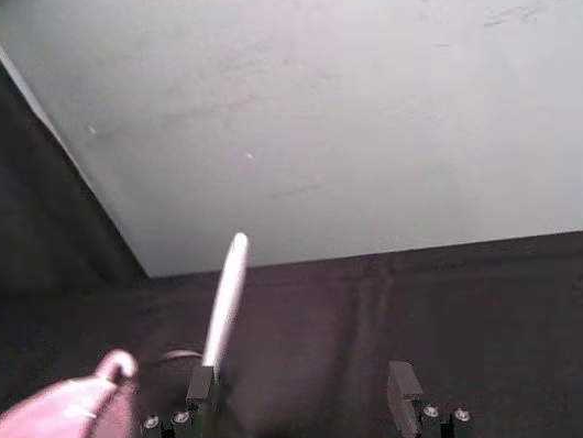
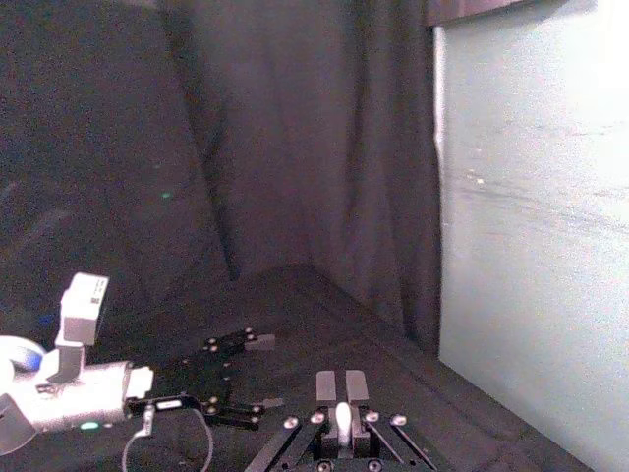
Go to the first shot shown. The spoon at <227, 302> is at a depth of 238 millimetres.
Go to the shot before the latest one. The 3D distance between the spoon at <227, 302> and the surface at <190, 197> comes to 692 millimetres.
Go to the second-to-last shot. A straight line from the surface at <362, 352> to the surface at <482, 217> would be 467 millimetres long.
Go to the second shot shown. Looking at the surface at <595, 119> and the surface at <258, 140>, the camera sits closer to the surface at <595, 119>.
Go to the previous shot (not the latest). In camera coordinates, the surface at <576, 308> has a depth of 335 millimetres.
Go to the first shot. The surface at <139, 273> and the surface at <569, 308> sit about 923 millimetres from each other.
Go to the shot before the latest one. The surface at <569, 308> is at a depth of 337 millimetres.
